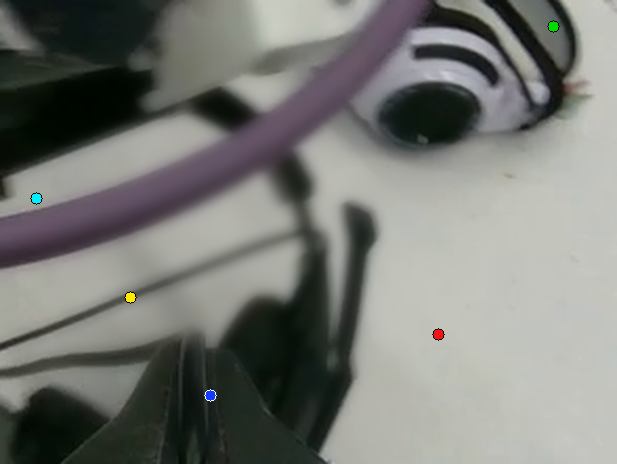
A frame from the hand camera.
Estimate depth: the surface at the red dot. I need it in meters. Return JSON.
{"result_m": 0.530}
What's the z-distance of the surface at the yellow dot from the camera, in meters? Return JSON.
{"result_m": 0.488}
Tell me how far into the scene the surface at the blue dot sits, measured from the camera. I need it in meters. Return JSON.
{"result_m": 0.114}
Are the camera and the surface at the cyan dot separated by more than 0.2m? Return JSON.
{"result": true}
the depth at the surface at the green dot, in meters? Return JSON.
{"result_m": 0.627}
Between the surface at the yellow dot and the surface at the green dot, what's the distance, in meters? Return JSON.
{"result_m": 0.367}
